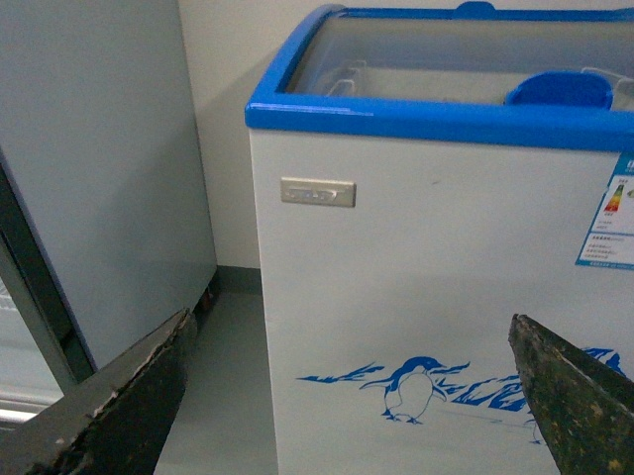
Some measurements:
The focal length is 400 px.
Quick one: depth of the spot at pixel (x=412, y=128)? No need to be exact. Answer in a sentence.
The depth of the spot at pixel (x=412, y=128) is 32cm.
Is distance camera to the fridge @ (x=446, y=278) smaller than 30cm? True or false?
False.
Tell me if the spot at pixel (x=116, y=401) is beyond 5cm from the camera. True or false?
True.
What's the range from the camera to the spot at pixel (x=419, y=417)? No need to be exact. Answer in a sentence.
The distance between the lens and the spot at pixel (x=419, y=417) is 52cm.
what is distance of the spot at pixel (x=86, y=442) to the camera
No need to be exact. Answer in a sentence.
The spot at pixel (x=86, y=442) appears at a camera distance of 6cm.
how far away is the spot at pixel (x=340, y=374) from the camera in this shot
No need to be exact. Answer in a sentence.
The z-distance from the camera to the spot at pixel (x=340, y=374) is 50cm.
